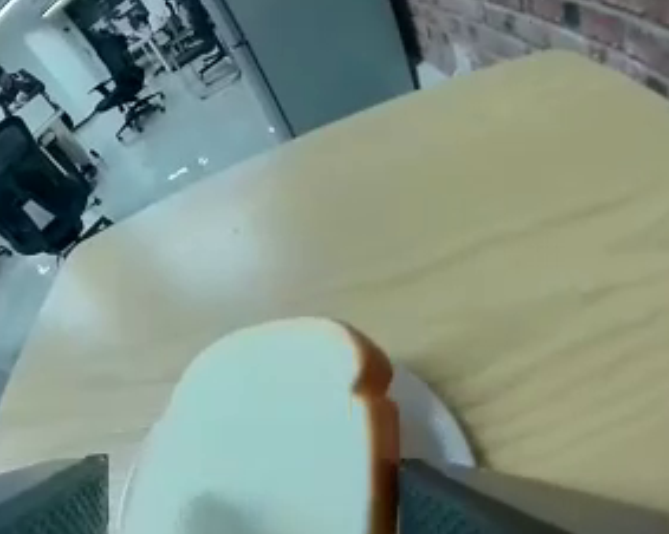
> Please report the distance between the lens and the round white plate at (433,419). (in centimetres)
13.2 centimetres
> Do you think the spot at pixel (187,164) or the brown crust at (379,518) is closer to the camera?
the brown crust at (379,518)
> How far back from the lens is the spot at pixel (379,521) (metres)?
0.078 metres
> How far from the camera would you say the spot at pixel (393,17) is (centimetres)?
115.2 centimetres
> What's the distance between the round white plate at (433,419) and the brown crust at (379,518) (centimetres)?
5.9 centimetres
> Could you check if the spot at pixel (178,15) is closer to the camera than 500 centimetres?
yes
